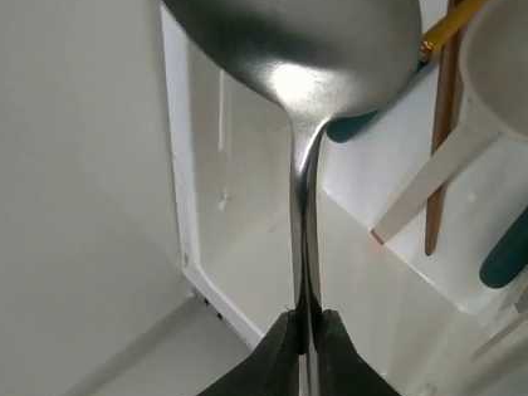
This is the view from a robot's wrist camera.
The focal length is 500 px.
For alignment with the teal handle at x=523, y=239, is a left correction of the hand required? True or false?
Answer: false
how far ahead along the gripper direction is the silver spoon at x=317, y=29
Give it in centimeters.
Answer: 2.1 centimeters
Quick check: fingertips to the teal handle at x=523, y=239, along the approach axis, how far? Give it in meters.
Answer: 0.058 meters
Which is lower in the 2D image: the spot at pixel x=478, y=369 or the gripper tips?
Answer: the spot at pixel x=478, y=369
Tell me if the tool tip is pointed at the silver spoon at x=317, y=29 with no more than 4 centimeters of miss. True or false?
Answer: false
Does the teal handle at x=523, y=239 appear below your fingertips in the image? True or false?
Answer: false
